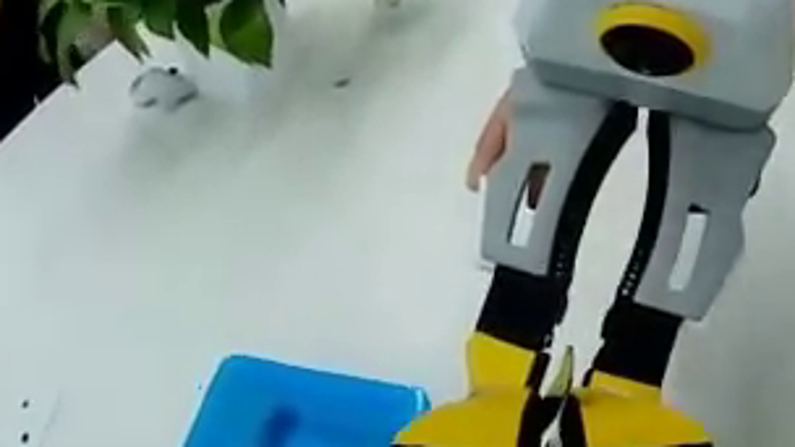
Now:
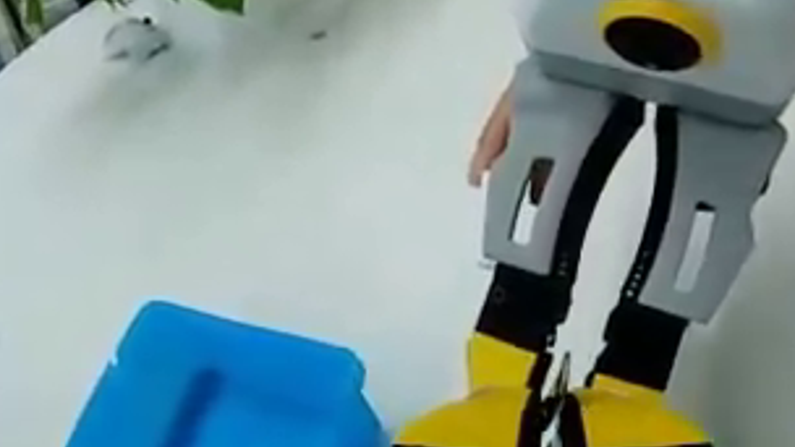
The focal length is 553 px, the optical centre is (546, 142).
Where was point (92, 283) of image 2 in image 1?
[153, 334]
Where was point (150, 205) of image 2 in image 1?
[200, 257]
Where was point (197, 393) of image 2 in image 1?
[273, 435]
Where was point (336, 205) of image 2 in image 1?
[379, 252]
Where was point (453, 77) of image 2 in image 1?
[476, 121]
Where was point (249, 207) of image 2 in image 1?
[298, 257]
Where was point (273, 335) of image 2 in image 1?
[346, 382]
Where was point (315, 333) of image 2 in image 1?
[373, 371]
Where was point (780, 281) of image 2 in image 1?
[781, 304]
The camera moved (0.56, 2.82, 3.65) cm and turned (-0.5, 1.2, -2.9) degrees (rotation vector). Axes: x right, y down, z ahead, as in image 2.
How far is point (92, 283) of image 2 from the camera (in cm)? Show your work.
Same point in image 1: (153, 334)
Lens distortion: too large to triangulate
Estimated depth ≈ 27.2 cm
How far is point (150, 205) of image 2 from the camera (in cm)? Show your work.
Same point in image 1: (200, 257)
Lens distortion: too large to triangulate
Estimated depth ≈ 33.7 cm
